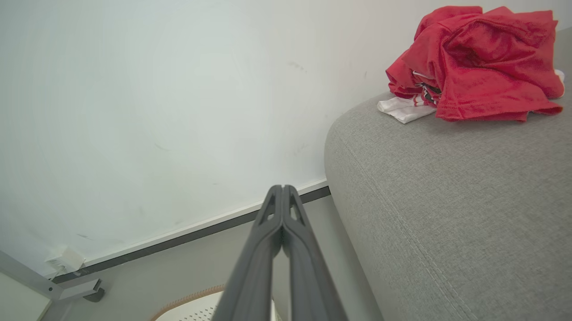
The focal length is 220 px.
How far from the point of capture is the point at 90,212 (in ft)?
2.348

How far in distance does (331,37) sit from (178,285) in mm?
829

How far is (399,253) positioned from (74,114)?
77.1 centimetres

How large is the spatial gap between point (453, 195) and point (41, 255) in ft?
4.211

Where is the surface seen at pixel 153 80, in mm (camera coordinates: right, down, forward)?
(-311, -236, 515)

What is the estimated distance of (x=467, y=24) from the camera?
0.222 m

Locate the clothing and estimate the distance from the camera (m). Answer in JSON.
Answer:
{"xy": [478, 62], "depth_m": 0.249}

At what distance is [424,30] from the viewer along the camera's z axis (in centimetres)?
24.9

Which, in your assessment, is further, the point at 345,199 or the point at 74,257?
the point at 74,257

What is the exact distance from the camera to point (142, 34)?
0.463m

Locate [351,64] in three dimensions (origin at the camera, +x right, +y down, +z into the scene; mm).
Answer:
(171, -283, 535)

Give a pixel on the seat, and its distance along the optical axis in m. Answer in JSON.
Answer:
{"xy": [447, 214], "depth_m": 0.204}

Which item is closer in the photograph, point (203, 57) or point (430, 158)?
point (430, 158)

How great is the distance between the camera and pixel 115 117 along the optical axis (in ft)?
1.815

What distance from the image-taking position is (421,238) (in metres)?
0.209

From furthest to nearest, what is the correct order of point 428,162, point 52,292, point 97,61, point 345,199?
1. point 52,292
2. point 97,61
3. point 345,199
4. point 428,162

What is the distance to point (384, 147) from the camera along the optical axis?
310 millimetres

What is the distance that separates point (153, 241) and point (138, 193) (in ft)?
0.730

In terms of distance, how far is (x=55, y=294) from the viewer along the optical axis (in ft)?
2.308
